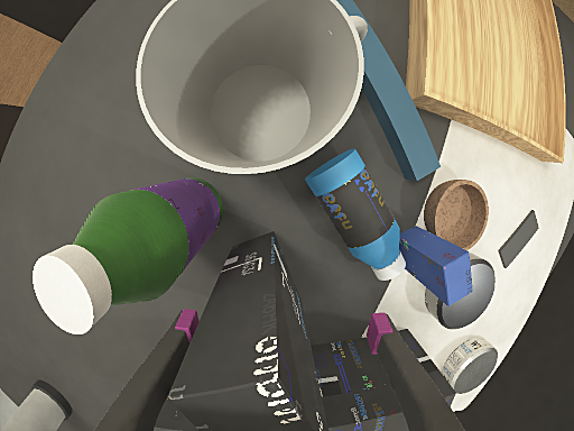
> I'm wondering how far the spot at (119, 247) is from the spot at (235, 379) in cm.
6.5
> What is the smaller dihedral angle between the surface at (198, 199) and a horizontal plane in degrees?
90
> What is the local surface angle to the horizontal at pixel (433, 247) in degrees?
90
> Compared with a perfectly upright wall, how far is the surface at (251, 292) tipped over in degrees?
0
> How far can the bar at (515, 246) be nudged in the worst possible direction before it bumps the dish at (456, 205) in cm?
7.1
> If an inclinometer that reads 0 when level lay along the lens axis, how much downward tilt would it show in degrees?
78
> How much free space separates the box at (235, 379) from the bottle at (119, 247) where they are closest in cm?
2.1
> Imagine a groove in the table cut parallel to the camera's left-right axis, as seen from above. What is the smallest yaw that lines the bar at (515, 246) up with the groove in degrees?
39
